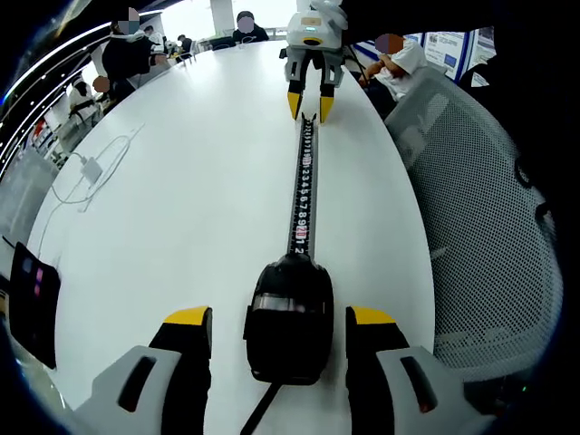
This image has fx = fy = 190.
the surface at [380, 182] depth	9.4 inches
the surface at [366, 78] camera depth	39.4 inches
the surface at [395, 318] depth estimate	6.0 inches
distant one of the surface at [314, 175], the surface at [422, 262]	the surface at [314, 175]
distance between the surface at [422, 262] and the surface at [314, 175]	6.9 inches
